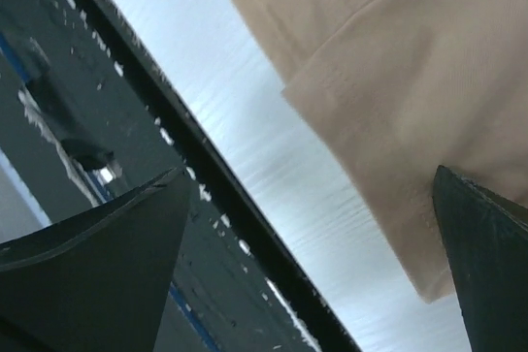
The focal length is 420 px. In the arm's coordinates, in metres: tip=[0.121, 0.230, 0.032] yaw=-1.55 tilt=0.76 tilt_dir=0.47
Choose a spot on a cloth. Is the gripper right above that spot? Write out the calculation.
Cloth: pixel (489, 28)
Where the gripper would land: (332, 159)
Offset right in the picture ≈ 0.055 m
Offset up in the picture ≈ 0.051 m
Picture right, in the arm's axes = (cos(yaw), sin(yaw)) = (cos(-1.55), sin(-1.55)) = (0.021, -1.000)
Picture up, in the arm's axes = (-sin(yaw), cos(yaw)) = (1.000, 0.021)
Move = offset right · picture right + offset up · picture up = 0.055 · (0.021, -1.000) + 0.051 · (1.000, 0.021) = (0.052, -0.054) m
Goal = tip + move = (0.121, 0.230) + (0.052, -0.054) = (0.173, 0.176) m
Distance to move = √(0.052² + (-0.054)²) = 0.075 m
Lined up (within 0.02 m)? 0.075 ≥ 0.02, so no
